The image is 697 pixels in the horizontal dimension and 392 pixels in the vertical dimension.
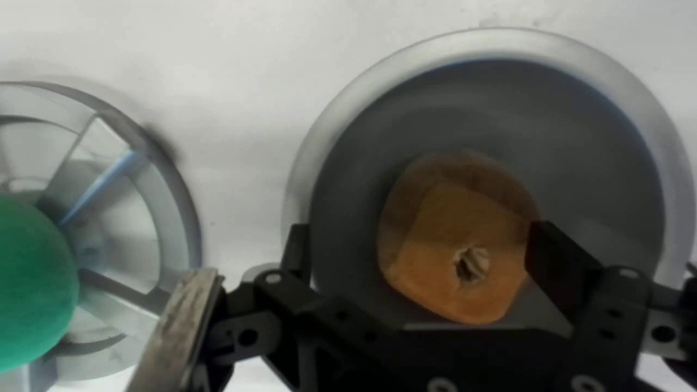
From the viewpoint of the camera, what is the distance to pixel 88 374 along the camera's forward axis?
0.606 feet

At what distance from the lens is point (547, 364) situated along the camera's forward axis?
0.276ft

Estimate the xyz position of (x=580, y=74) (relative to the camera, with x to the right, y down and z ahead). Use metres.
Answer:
(0.089, -0.047, 0.154)

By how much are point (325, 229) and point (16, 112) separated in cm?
13.2

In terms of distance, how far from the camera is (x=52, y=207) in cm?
15.2

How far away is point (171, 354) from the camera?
8.5cm

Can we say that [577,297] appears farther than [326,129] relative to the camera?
No

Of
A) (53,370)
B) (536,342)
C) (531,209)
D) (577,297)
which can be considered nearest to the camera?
(536,342)

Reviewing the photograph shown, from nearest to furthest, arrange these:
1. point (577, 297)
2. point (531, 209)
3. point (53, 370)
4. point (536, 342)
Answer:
1. point (536, 342)
2. point (577, 297)
3. point (531, 209)
4. point (53, 370)

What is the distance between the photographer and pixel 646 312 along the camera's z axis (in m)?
0.093

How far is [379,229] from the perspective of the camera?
168mm

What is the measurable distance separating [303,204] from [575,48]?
0.122m

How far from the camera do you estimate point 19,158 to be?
0.546 feet

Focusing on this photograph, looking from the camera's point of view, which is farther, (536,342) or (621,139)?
(621,139)

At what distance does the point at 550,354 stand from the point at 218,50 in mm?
153

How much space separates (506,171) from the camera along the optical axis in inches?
6.15

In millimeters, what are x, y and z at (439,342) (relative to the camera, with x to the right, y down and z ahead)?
(20, 33, 90)

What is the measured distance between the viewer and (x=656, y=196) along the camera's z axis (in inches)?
6.27

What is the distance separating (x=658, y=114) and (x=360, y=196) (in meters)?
0.121

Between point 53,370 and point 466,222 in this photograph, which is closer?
point 466,222

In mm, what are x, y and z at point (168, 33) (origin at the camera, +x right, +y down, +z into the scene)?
(-72, -66, 160)

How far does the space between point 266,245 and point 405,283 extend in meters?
0.064

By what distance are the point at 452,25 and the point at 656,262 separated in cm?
12.6
